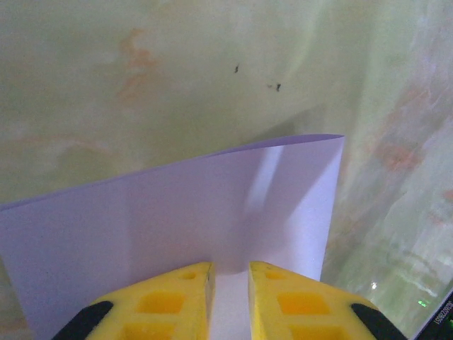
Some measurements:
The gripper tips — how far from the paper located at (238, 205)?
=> 22 millimetres
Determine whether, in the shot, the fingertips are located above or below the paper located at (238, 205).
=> below
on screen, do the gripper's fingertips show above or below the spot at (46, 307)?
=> above
